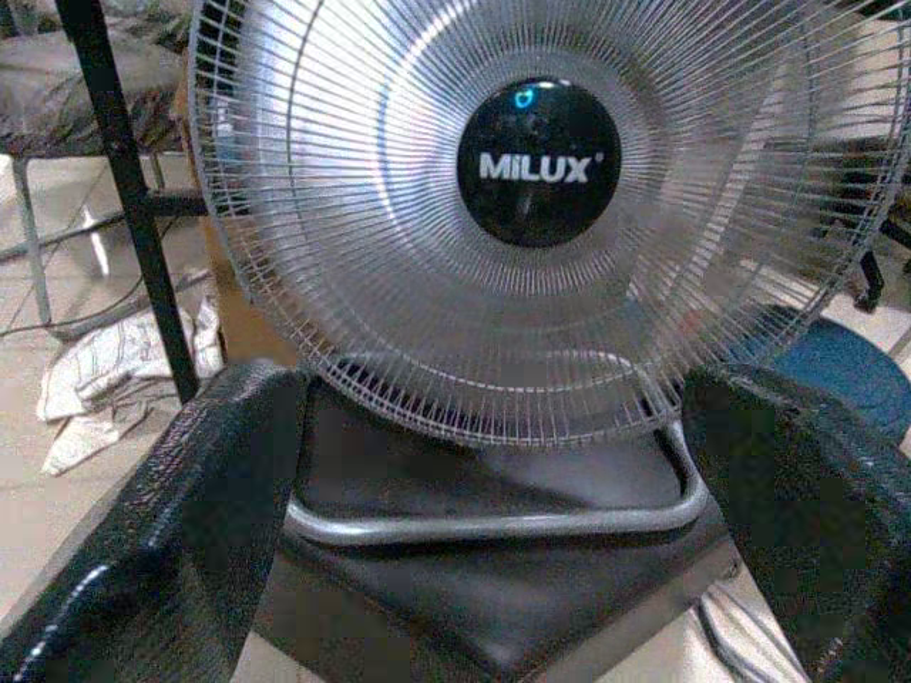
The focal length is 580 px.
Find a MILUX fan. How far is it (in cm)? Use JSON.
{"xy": [535, 212], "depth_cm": 33.4}
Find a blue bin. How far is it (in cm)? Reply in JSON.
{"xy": [840, 370], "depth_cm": 72.7}
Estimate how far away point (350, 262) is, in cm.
39.3
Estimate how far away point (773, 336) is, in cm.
37.7
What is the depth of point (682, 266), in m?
0.371
